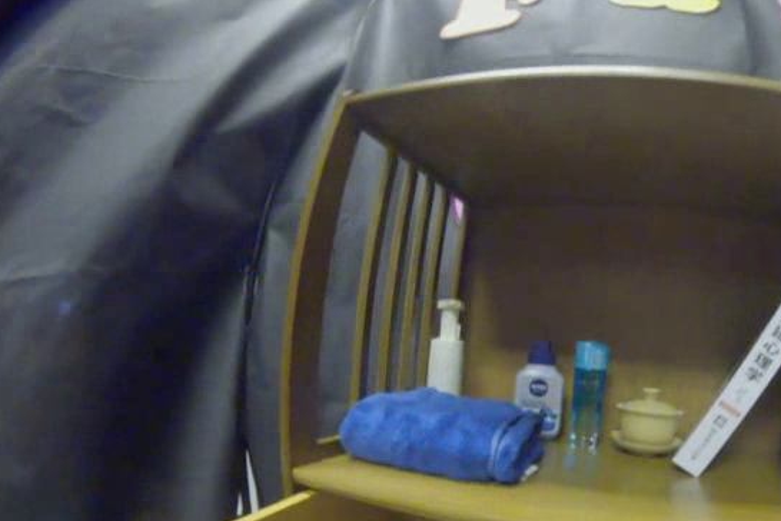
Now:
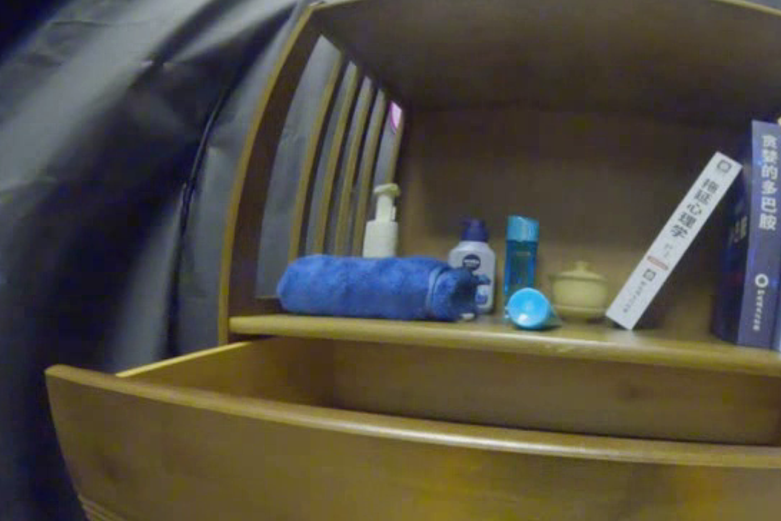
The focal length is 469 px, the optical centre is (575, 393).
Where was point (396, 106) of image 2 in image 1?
[457, 200]
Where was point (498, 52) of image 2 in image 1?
[557, 151]
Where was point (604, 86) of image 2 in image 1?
[675, 185]
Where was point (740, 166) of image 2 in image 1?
out of view
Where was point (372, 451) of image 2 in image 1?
out of view
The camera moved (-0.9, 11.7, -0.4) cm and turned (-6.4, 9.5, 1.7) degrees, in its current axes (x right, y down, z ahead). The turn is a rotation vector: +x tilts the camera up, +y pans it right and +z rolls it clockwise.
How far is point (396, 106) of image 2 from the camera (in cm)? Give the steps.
In image 1: (457, 200)
Lens distortion: too large to triangulate
Estimated depth: about 54.5 cm
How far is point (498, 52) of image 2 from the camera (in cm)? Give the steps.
In image 1: (557, 151)
Lens distortion: too large to triangulate
Estimated depth: about 41.0 cm
